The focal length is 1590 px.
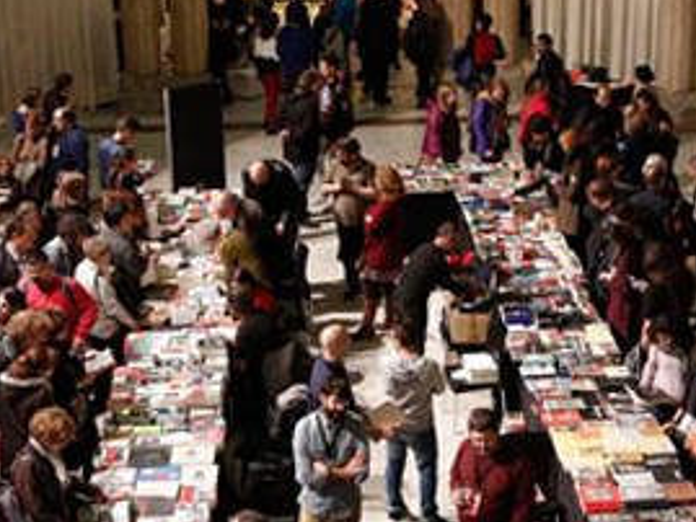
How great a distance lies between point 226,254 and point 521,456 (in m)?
3.71

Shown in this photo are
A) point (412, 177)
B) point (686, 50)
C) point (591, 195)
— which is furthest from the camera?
point (686, 50)

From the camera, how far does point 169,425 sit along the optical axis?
9.42 m

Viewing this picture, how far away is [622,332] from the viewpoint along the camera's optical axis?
10832 millimetres

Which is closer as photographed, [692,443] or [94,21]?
[692,443]

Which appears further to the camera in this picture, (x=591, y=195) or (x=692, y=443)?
(x=591, y=195)

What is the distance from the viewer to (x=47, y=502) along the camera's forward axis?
7845 millimetres

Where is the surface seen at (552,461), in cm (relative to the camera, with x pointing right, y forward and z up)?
(120, 934, -118)

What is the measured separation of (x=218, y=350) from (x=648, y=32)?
10.9 meters

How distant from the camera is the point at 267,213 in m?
12.6

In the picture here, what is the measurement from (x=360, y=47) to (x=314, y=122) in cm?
540

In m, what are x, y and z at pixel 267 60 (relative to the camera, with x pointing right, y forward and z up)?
(-0.98, 19.55, 2.45)

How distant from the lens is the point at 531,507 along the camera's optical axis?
328 inches

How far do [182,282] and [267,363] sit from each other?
2.36 meters

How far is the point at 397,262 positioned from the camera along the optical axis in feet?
40.6

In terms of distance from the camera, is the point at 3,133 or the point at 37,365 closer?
the point at 37,365

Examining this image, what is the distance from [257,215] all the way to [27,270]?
1823mm

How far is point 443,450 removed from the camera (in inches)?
424

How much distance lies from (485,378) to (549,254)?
6.13 ft

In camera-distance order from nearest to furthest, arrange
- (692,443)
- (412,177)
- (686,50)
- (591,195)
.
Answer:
(692,443)
(591,195)
(412,177)
(686,50)

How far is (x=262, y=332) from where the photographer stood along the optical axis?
967 cm

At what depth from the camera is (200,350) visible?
10.5 m

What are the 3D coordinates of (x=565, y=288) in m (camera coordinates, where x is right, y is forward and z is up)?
(1.57, 11.45, -0.20)
